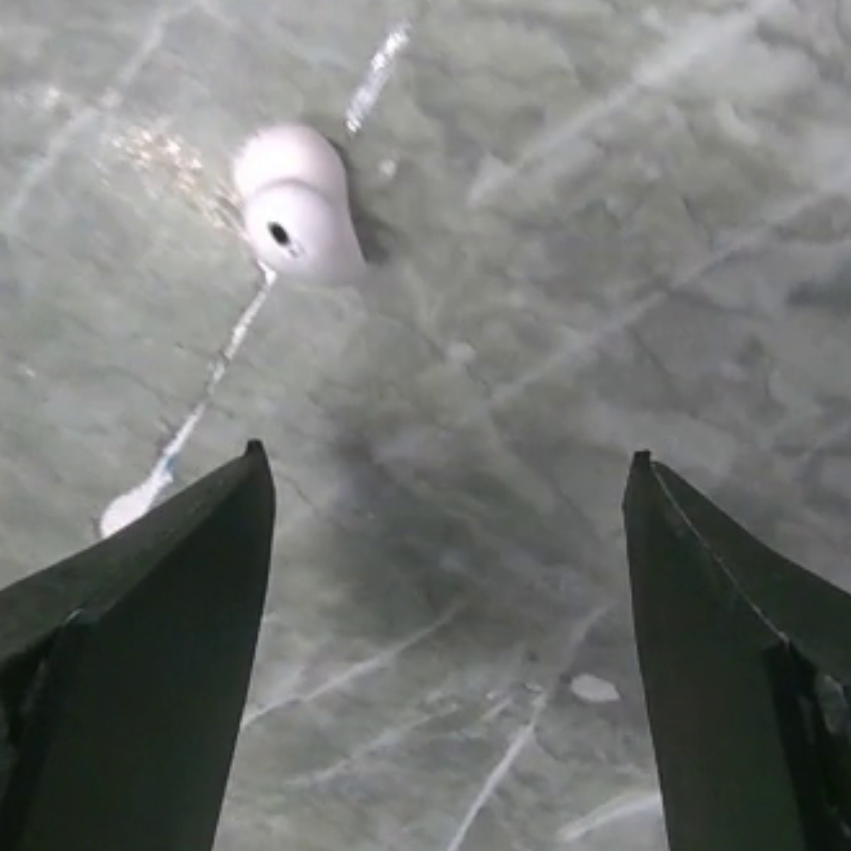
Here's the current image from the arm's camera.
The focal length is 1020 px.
The axial distance from the jaws to the white earbud is 0.033 m.
Compared with the fingertips, the white earbud sits off to the side by 0.023 m left.
